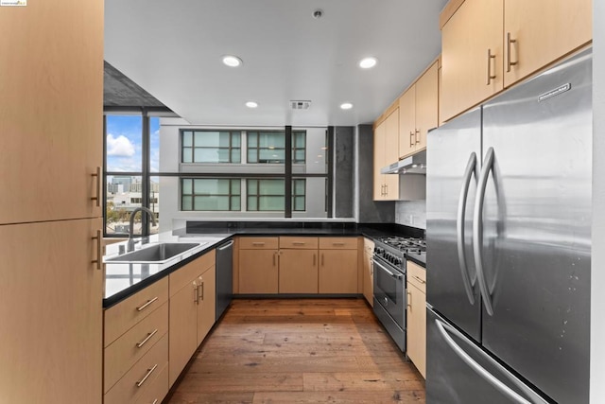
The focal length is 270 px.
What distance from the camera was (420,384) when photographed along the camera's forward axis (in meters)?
1.94

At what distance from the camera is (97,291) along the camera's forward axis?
1058 millimetres

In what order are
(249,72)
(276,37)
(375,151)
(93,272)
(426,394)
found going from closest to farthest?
1. (93,272)
2. (426,394)
3. (276,37)
4. (249,72)
5. (375,151)

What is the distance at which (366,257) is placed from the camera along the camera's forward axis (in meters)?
3.39

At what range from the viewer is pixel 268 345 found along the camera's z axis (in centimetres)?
244

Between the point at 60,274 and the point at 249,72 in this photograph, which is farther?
the point at 249,72

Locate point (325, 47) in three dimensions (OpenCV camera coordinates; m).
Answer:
(0.17, -1.12, 2.00)

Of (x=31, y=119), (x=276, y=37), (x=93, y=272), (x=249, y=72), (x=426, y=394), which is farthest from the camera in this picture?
(x=249, y=72)

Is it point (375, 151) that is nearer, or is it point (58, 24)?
point (58, 24)

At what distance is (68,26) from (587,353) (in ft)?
5.80

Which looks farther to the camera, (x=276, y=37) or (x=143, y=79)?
(x=143, y=79)

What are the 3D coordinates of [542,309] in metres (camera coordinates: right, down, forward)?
(0.71, 0.32, 0.81)

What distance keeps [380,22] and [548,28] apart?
3.38ft

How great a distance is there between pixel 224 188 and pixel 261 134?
4.66 ft

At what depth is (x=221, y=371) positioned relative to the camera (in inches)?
81.4

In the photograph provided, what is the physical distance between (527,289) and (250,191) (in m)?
4.24

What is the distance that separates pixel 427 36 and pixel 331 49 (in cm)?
66

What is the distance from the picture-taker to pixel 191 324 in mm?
2084

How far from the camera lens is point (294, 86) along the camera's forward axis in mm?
2676

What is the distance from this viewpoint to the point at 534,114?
85cm

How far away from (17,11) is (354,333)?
2925 mm

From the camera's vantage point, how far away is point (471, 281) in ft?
3.65

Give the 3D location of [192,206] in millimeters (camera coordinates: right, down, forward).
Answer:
(-1943, 83, 4832)
